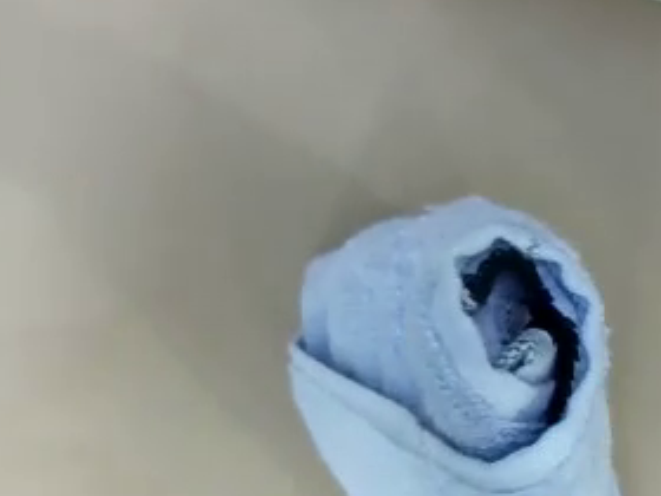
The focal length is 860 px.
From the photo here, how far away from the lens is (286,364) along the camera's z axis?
331 mm

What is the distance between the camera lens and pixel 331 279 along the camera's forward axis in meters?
0.274

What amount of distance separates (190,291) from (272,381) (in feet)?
0.156

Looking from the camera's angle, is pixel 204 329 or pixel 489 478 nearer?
pixel 489 478

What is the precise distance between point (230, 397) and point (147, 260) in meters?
0.063

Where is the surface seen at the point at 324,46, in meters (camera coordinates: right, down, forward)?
(-0.004, -0.074, 0.309)

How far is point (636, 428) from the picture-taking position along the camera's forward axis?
0.324 m

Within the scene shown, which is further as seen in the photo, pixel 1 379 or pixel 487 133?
pixel 1 379

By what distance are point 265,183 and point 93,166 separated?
2.69 inches

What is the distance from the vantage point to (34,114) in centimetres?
32.3

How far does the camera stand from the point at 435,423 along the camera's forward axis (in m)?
0.162

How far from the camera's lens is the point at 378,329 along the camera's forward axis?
210mm

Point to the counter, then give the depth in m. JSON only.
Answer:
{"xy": [20, 227], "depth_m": 0.332}

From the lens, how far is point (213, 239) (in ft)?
1.068

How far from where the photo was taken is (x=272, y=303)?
1.074ft

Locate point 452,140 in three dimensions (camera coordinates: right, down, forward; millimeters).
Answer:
(44, -40, 311)

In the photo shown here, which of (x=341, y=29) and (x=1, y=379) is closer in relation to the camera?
(x=341, y=29)

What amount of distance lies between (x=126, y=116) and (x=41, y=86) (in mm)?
38
